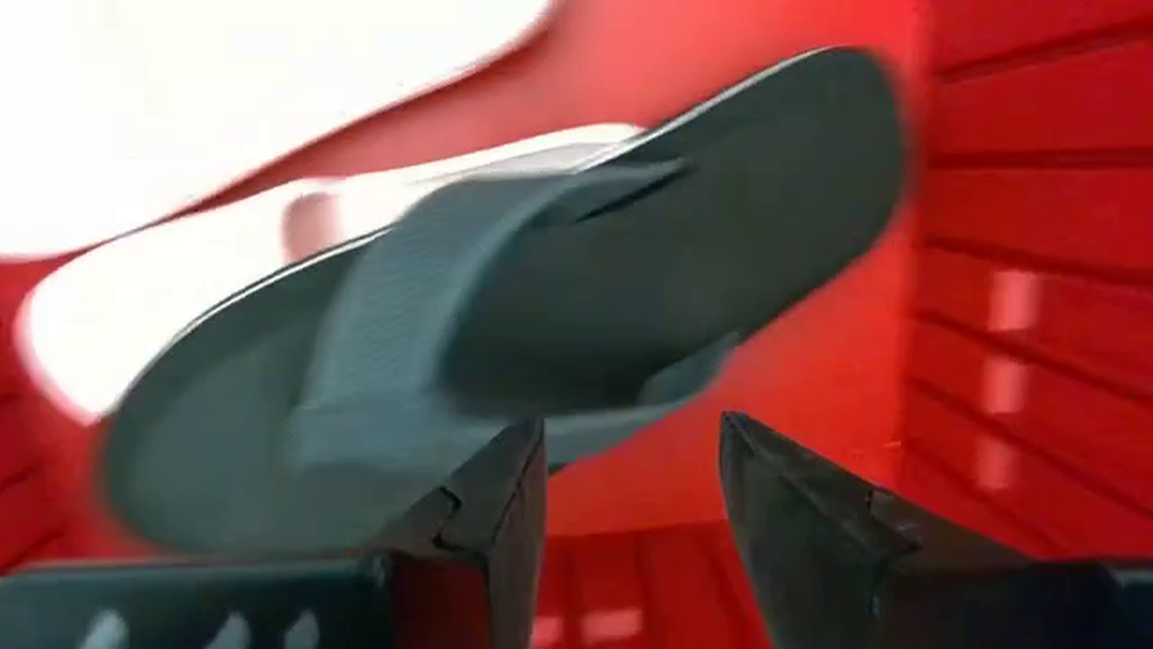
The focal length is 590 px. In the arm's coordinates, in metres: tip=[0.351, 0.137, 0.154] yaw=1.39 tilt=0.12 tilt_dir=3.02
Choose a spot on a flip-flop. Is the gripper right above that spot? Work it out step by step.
Flip-flop: at (539, 271)
Spot straight below the gripper: (611, 313)
Offset right in the picture ≈ -0.025 m
Offset up in the picture ≈ 0.017 m
Picture right, in the arm's axes = (cos(yaw), sin(yaw)) = (cos(1.39), sin(1.39)) = (0.180, 0.984)
Picture up, in the arm's axes = (-sin(yaw), cos(yaw)) = (-0.984, 0.180)
Move = offset right × picture right + offset up × picture up = -0.025 × (0.180, 0.984) + 0.017 × (-0.984, 0.180) = (-0.021, -0.022) m
Goal = tip + move = (0.351, 0.137) + (-0.021, -0.022) = (0.330, 0.115) m
Distance to move = √((-0.021)² + (-0.022)²) = 0.030 m
Lined up (within 0.02 m)? 0.030 ≥ 0.02, so no
